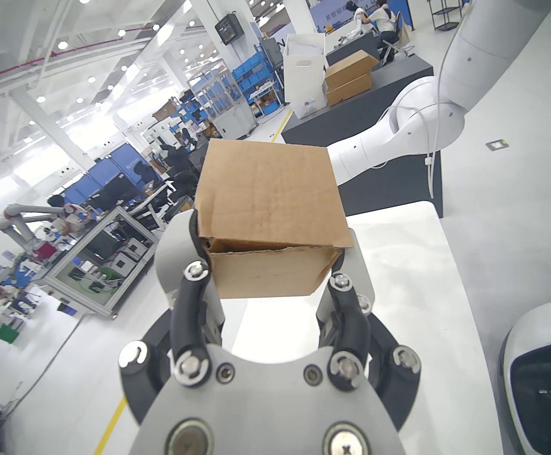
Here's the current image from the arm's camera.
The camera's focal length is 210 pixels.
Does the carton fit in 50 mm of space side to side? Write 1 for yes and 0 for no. 0
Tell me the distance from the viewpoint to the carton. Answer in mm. ~107 mm
